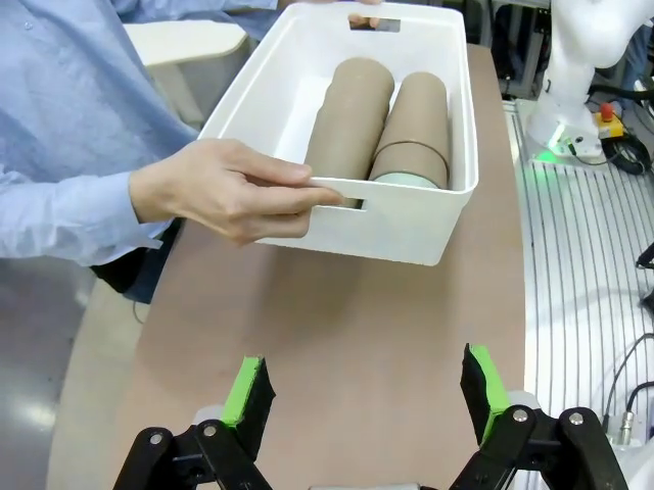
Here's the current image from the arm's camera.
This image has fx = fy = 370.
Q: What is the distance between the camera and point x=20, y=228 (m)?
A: That's 0.314 meters.
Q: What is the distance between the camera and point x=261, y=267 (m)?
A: That's 0.598 meters.
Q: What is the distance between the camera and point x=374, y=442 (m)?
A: That's 0.445 meters.
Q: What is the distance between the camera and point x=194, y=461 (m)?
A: That's 0.087 meters.
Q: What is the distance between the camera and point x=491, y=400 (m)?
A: That's 0.096 meters.
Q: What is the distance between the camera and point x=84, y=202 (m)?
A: That's 0.308 meters.
